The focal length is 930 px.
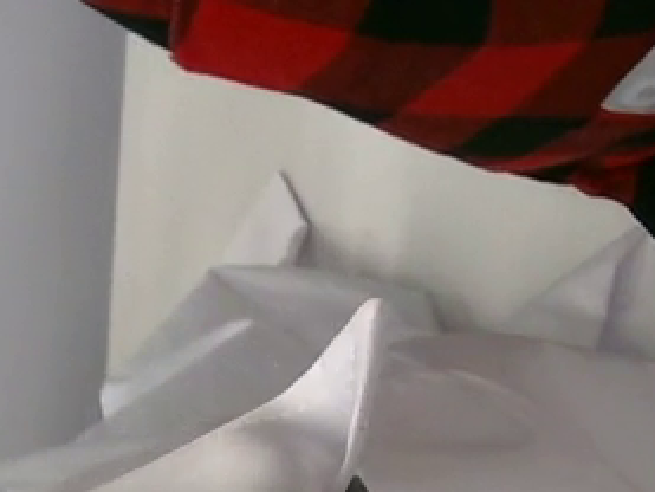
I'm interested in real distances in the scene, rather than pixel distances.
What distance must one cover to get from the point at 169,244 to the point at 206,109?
0.114 m

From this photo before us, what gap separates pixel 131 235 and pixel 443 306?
1.277ft

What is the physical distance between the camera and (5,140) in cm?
87.0

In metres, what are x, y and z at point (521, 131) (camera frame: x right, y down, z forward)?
(0.061, -0.035, 0.297)

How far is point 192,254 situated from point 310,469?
2.010 feet

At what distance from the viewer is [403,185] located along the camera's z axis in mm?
558

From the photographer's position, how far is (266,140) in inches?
26.62

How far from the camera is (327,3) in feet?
0.689

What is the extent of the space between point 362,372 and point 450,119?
14.2 centimetres

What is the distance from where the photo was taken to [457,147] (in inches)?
11.94

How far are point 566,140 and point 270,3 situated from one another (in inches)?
5.66

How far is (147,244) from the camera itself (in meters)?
0.800

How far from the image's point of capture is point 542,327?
464 mm

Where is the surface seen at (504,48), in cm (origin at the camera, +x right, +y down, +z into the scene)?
(4.5, -4.9, 23.9)

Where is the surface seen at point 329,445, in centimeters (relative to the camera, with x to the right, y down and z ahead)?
(0.0, 3.1, 14.4)

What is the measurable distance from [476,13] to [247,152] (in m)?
0.475

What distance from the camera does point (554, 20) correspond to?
24.0 cm

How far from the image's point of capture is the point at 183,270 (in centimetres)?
74.9
